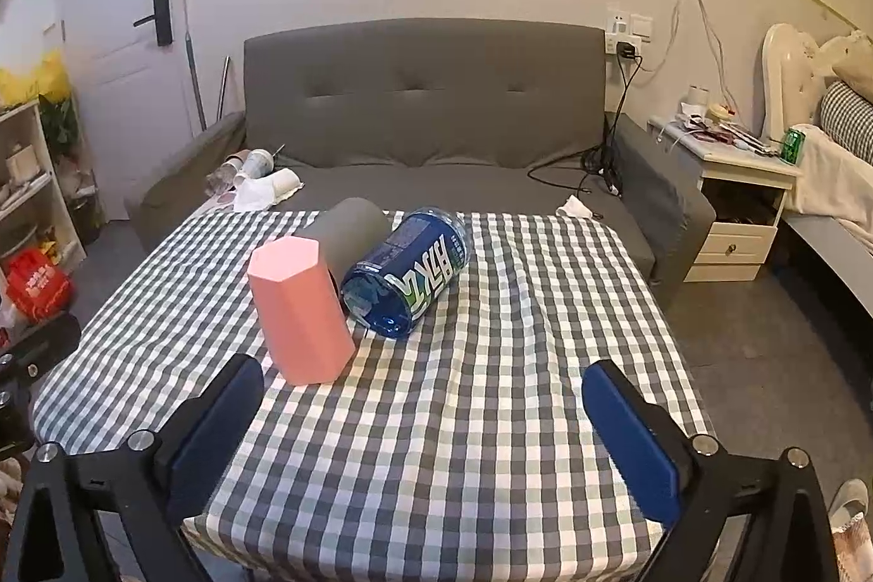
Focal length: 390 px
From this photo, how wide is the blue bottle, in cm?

5.8 centimetres

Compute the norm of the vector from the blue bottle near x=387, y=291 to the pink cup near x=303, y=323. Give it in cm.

About 6.6 centimetres, straight-line.

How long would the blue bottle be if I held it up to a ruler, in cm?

Maybe 12.0 centimetres.

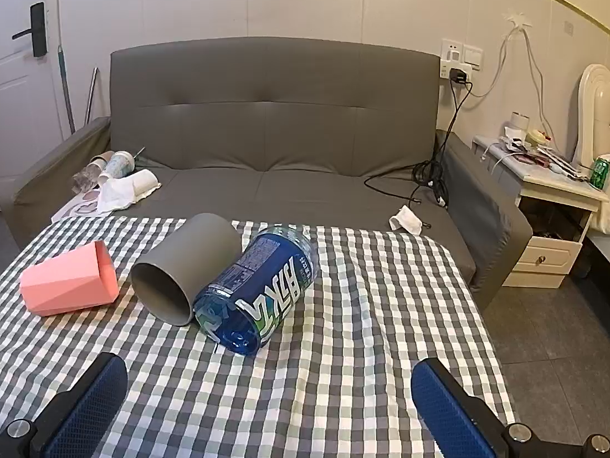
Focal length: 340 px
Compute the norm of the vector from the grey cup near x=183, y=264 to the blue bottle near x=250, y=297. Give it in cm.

About 6.9 centimetres, straight-line.

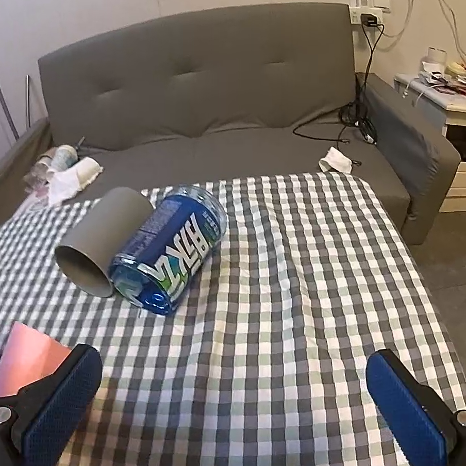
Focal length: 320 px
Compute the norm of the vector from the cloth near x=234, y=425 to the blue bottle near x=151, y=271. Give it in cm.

About 12.6 centimetres, straight-line.

